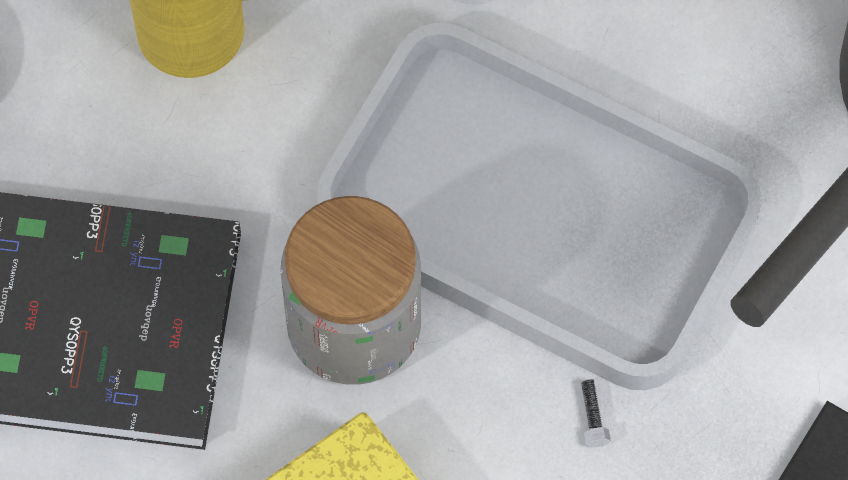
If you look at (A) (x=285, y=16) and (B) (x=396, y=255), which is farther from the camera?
(A) (x=285, y=16)

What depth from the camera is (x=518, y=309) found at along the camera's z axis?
1.735 metres

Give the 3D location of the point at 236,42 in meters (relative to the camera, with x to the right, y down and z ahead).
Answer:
(-0.112, -0.118, 1.810)

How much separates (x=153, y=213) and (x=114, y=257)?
3.5 cm

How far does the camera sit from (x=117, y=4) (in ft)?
6.016

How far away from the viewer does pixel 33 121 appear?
1.804 metres

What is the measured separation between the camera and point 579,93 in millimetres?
1785

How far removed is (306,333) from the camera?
168.4cm

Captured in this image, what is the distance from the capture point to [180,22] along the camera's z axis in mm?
1745

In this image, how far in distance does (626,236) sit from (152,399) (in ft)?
0.961

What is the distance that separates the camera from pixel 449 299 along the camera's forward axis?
176.1cm

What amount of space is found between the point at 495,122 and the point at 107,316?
0.850ft

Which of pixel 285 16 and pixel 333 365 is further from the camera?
pixel 285 16

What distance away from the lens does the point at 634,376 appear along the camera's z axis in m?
1.720

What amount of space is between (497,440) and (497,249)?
116mm

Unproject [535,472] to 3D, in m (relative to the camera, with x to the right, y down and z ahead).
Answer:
(0.063, 0.132, 1.723)
